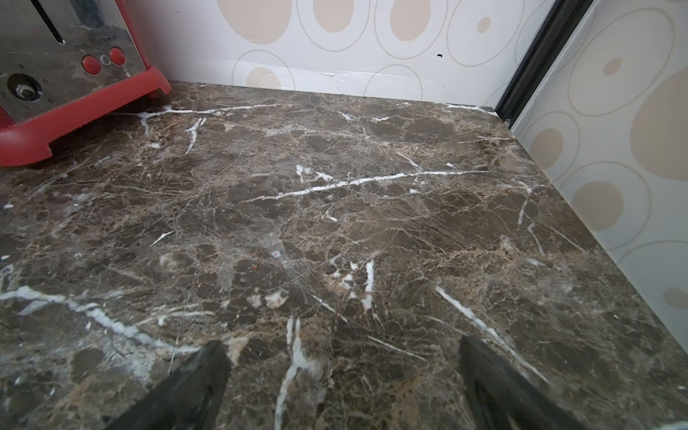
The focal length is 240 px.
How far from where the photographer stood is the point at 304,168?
0.871 ft

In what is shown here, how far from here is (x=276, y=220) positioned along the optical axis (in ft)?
0.722

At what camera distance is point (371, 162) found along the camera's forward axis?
283 mm

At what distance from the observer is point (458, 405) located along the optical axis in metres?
0.146

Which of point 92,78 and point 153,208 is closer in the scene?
point 153,208

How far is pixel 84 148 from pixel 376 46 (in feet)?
1.255

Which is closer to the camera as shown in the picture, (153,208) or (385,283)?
(385,283)

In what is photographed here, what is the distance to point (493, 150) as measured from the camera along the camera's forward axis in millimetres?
321

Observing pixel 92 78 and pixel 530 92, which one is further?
pixel 530 92

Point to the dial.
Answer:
(26, 89)

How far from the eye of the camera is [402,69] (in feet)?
1.283

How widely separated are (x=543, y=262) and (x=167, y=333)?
0.302m

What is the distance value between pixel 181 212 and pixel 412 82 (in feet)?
1.251

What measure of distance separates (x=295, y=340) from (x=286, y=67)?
37.5cm

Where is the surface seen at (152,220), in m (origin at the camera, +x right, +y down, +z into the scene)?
(-0.164, 0.006, 0.208)

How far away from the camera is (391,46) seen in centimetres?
36.6

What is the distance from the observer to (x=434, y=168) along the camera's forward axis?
28.6cm

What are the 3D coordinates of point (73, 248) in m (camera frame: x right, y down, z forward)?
(-0.209, 0.025, 0.186)
